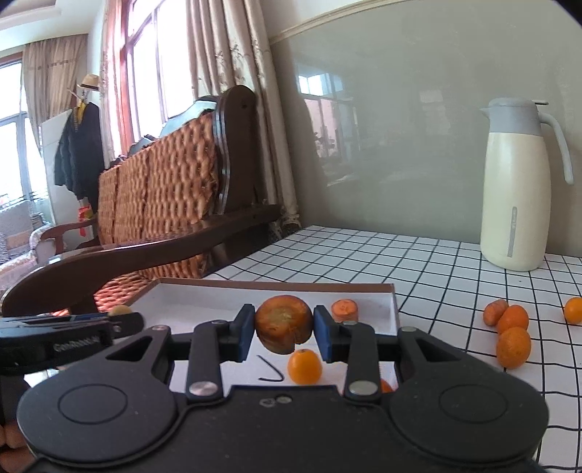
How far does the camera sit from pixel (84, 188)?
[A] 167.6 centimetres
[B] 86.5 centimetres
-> [A]
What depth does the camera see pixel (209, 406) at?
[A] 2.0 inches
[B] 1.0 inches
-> [A]
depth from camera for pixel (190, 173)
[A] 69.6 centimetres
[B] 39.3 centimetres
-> [A]
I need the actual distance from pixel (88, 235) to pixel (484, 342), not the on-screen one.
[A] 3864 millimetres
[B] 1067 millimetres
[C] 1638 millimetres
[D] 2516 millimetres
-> [D]
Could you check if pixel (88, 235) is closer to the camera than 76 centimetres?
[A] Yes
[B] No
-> [B]
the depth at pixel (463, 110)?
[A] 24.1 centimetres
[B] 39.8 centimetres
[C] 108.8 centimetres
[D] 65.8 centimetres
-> [B]
